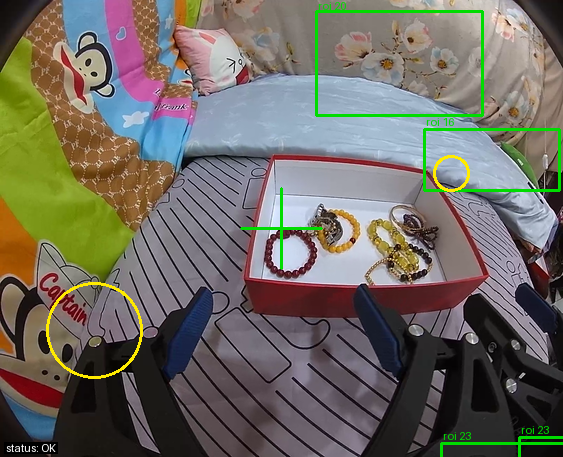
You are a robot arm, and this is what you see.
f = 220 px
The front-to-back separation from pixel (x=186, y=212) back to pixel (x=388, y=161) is 5.1 cm.
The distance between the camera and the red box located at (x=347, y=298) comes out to 15.1 cm.
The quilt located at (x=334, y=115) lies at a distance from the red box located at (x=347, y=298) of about 47.4 cm.
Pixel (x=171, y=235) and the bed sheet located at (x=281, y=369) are 20.5 cm apart.
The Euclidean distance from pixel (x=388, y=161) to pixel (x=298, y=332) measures 31.6 cm.
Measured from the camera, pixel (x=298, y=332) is 17.7 cm away.
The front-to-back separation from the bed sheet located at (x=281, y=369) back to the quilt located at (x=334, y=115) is 32.3 cm.
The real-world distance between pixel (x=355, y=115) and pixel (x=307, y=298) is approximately 52.1 cm.
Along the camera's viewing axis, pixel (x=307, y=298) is 15.4 cm out.
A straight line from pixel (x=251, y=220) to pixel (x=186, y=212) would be 9.7 cm long.
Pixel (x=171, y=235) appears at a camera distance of 25.4 cm.
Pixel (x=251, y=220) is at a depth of 27.5 cm.
